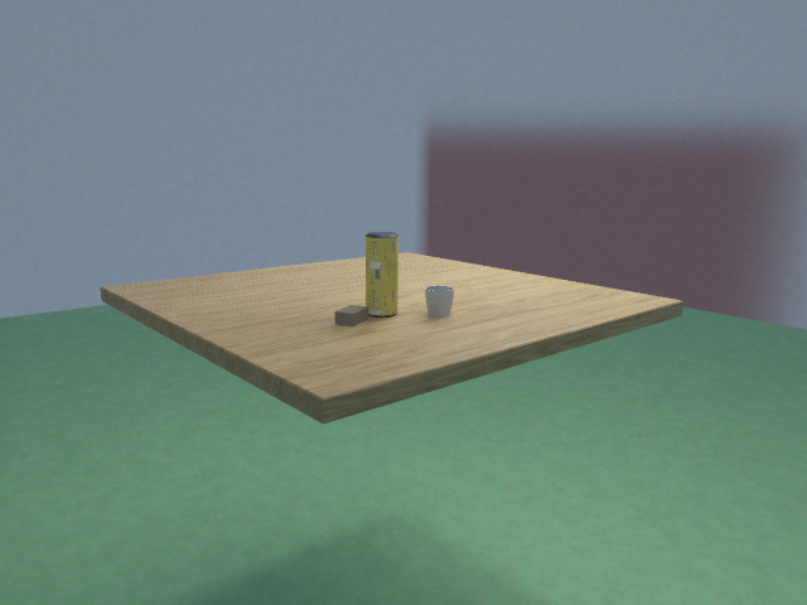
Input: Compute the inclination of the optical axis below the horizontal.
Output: Approx. 13 deg
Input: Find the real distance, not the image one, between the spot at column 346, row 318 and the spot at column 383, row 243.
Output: Approx. 13 centimetres
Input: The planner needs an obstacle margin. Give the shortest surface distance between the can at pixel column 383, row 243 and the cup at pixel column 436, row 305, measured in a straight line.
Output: Approx. 4 centimetres
